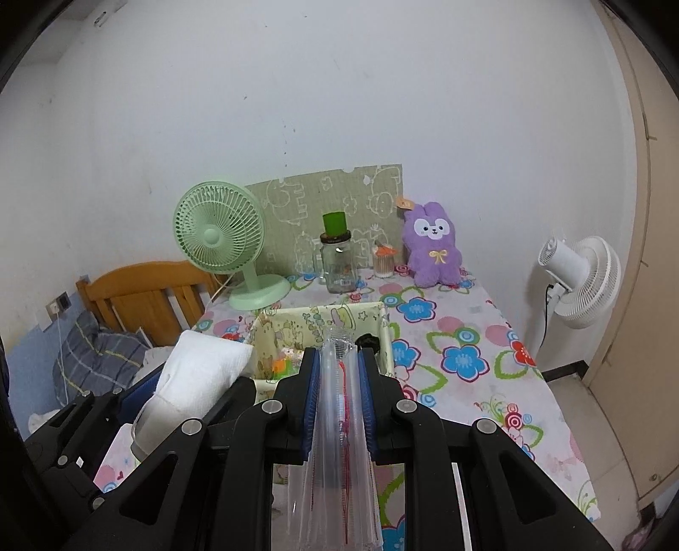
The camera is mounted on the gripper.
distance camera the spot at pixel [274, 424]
6.8 cm

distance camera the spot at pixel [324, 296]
63.3 cm

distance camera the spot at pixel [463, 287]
57.2 cm

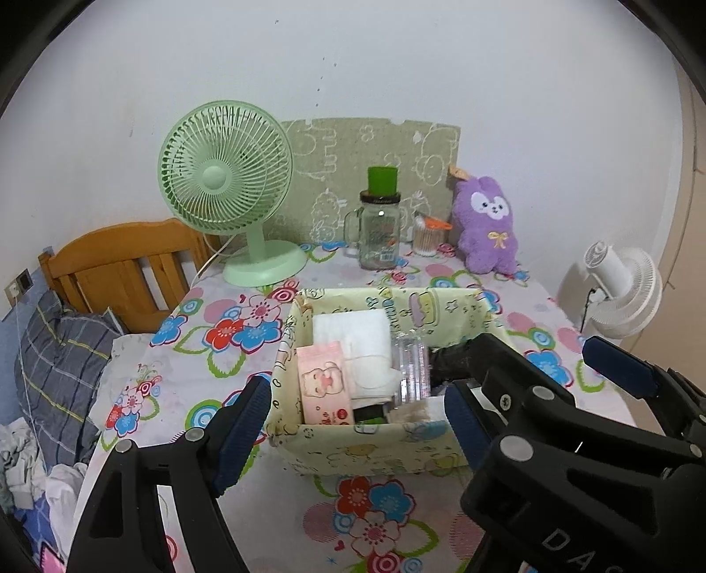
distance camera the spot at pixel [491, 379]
8.2 cm

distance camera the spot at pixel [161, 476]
5.3 cm

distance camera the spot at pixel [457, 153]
49.6 cm

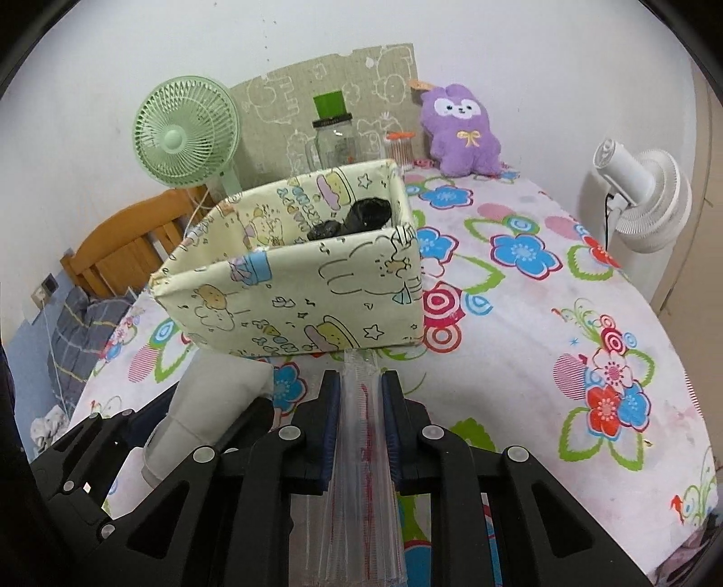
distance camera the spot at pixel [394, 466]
7.0 cm

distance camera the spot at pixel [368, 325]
18.7 cm

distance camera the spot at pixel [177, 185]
39.8 cm

